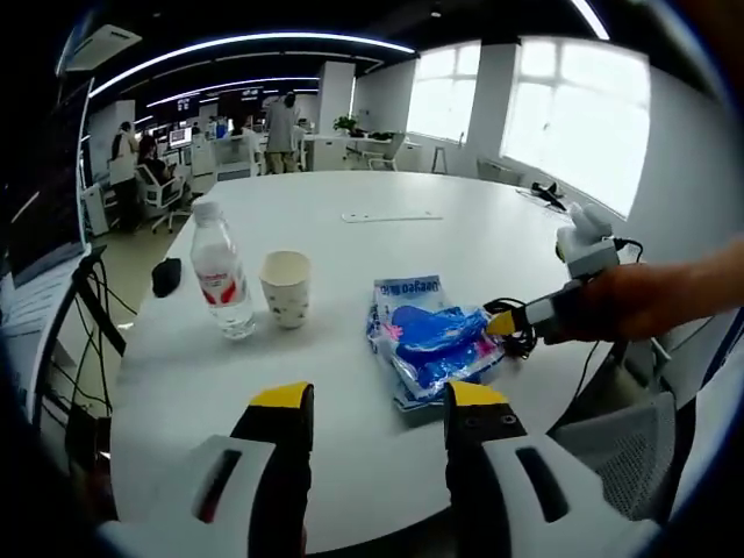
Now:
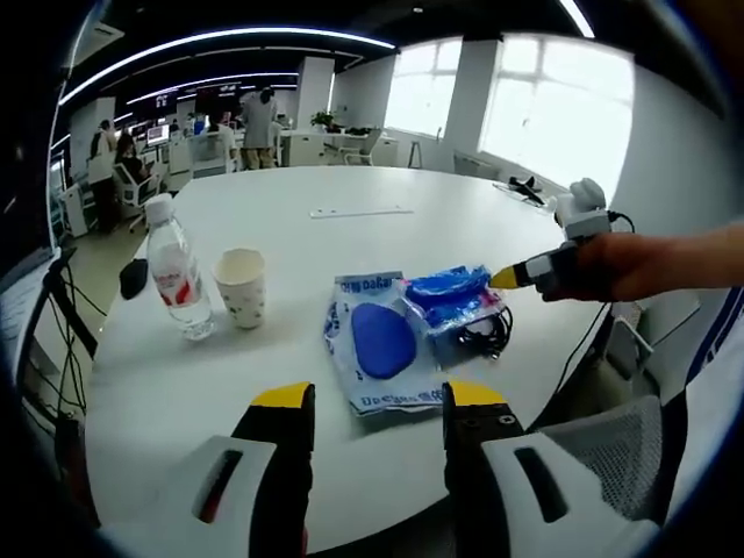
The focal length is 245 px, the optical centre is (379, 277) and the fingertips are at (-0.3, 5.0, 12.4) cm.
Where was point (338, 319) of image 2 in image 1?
[380, 320]
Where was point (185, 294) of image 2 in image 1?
[231, 294]
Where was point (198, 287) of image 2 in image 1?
[243, 287]
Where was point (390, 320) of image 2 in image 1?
[429, 322]
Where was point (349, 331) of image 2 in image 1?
[390, 332]
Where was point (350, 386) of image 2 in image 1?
[394, 384]
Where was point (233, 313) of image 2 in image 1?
[276, 313]
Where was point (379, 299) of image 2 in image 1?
[417, 302]
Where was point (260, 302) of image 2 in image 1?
[304, 303]
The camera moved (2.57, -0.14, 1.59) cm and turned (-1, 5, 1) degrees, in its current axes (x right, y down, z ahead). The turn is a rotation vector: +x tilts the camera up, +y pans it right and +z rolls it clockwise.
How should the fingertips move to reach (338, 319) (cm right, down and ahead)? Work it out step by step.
In image 1: (380, 320)
Lens distortion: small
With the camera's turn undone = (380, 320) rotated by (1, -5, -1) degrees = (359, 316)
Shift in x = 359 − 338 = 21 px
Pixels from centre = 359 − 379 = -20 px
Depth = (focal length × move right − pixels from centre × move ahead) / shift = (245 × 2.57 − (-20) × 1.59) / 21 = (629.65 − (-31.8)) / 21 = 661.45 / 21 = 31.5 cm
Right of the camera = (x − centre x) × depth / focal length = (338 − 379) × 31.5 / 245 = -5.3 cm
Down from the camera = (y − centre y) × depth / focal length = (319 − 277) × 31.5 / 245 = 5.4 cm
From the fingertips = (right, down, depth) − fingertips = (-5.3, 5.4, 31.5) − (-0.3, 5.0, 12.4) = (-5.0, 0.4, 19.1) cm
Would the fingertips close on that exact spot? no
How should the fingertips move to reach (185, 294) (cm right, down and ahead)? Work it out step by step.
In image 1: (231, 294)
Lens distortion: too large to triangulate
Estimated depth ≈ 19.8 cm
Right of the camera ≈ -20.4 cm
Down from the camera ≈ 1.9 cm
From the fingertips = (right, down, depth) − fingertips = (-20.4, 1.9, 19.8) − (-0.3, 5.0, 12.4) = (-20.1, -3.1, 7.4) cm
Would the fingertips close on that exact spot? no
